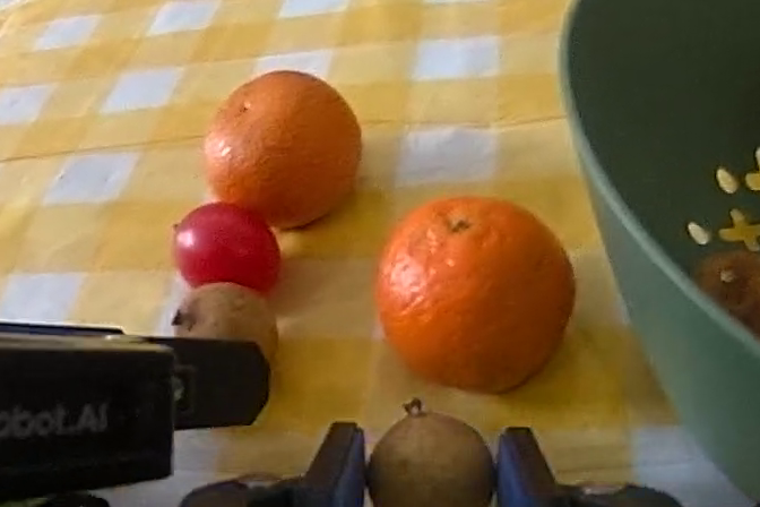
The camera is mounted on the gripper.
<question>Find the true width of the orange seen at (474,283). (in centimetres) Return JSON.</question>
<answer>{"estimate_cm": 4.5}</answer>
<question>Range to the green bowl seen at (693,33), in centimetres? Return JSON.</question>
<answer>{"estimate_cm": 20.2}</answer>
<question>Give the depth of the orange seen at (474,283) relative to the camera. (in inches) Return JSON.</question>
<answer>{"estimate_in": 7.1}</answer>
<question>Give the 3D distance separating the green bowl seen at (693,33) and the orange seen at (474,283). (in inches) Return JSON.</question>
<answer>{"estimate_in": 3.4}</answer>
